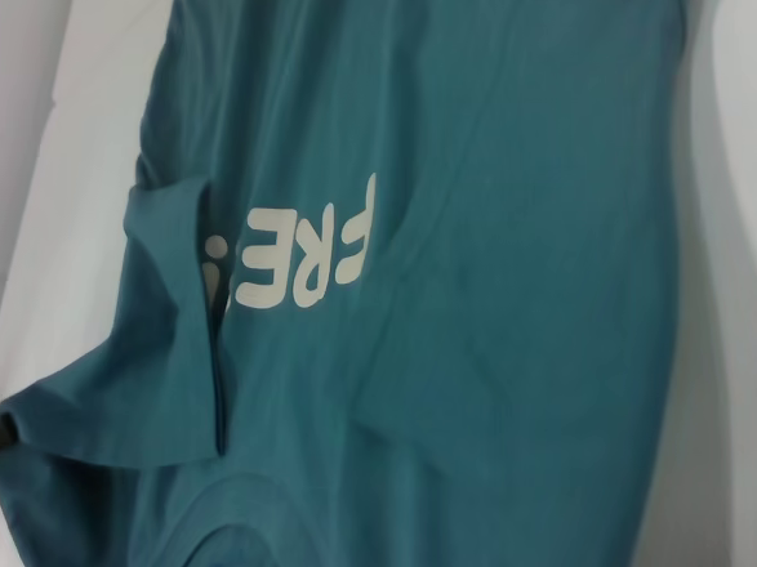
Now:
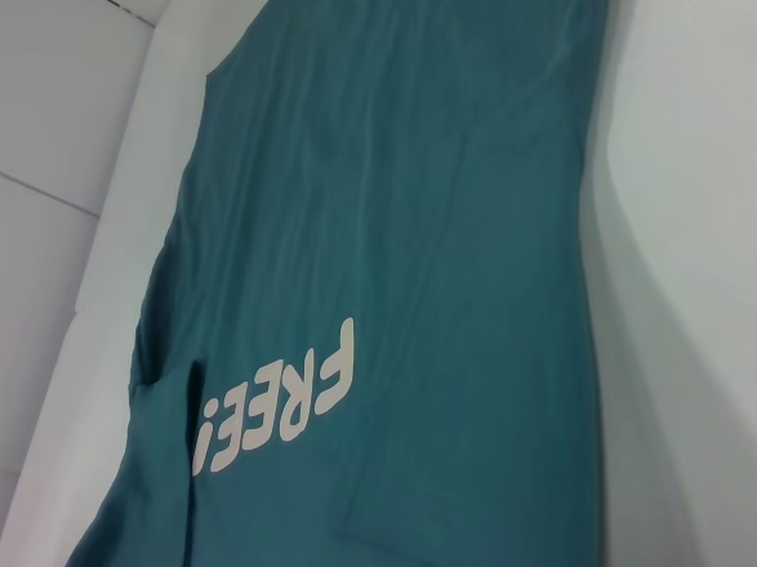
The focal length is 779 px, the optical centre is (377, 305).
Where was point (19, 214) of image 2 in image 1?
out of view
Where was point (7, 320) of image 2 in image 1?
out of view
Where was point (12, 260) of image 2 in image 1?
out of view
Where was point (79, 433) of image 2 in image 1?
[68, 255]
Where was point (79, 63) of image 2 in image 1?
out of view
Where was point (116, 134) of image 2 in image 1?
out of view
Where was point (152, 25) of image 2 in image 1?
out of view
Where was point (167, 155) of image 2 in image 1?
out of view
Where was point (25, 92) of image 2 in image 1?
out of view
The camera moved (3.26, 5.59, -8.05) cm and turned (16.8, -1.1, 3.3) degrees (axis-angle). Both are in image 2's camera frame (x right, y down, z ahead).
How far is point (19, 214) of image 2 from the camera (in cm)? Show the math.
Same point in image 1: out of view, so can't triangulate
Depth by eye ≈ 113.9 cm
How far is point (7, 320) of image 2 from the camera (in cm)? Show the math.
Same point in image 1: out of view, so can't triangulate
Depth by eye ≈ 108.4 cm
